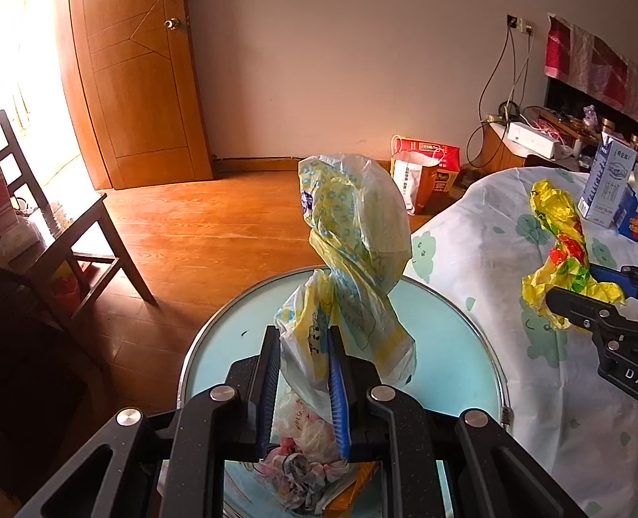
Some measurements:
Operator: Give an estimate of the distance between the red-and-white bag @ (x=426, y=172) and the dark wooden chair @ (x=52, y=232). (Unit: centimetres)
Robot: 145.7
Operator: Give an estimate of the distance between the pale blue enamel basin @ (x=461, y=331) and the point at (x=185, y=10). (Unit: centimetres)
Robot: 174.1
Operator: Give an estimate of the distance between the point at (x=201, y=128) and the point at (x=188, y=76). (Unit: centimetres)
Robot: 31.9
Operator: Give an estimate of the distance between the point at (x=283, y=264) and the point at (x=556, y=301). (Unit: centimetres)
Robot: 108.8
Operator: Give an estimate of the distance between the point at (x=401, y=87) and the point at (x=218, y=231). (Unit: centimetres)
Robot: 120.2
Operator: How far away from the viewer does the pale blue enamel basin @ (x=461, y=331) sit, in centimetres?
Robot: 22.0
